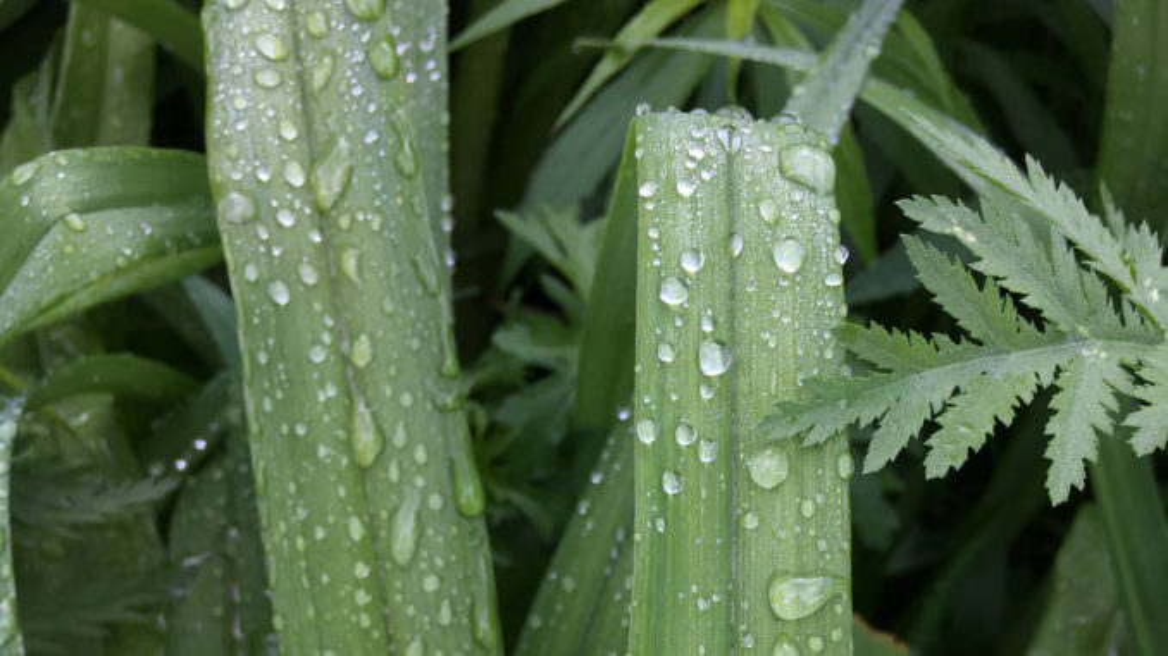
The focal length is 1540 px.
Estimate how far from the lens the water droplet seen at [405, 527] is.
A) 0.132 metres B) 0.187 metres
B
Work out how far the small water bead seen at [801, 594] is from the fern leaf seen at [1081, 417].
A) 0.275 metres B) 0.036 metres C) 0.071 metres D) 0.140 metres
B
